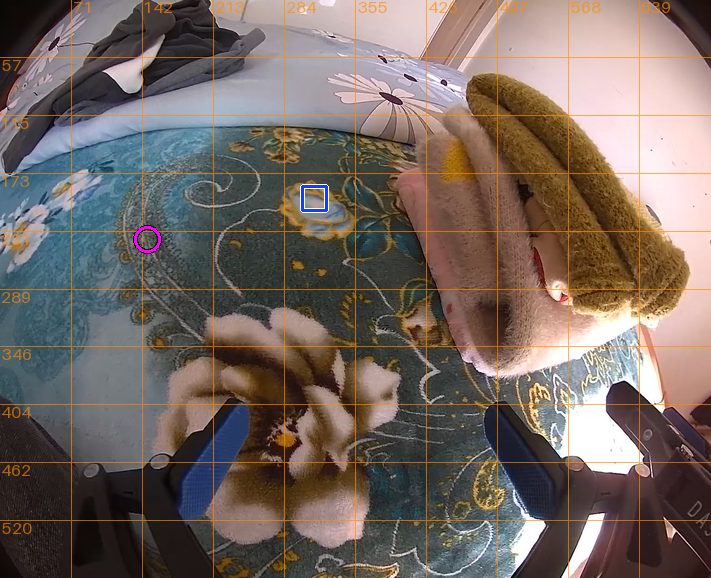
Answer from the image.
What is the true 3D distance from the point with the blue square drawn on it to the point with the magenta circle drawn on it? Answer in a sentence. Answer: The vector from the point with the blue square drawn on it to the point with the magenta circle drawn on it has a length of 167 mm.
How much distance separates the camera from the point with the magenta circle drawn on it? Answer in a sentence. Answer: The camera's distance to the point with the magenta circle drawn on it comes out to 197 mm.
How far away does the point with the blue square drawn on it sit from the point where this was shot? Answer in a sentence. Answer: The camera depth at the point with the blue square drawn on it is 278 mm.
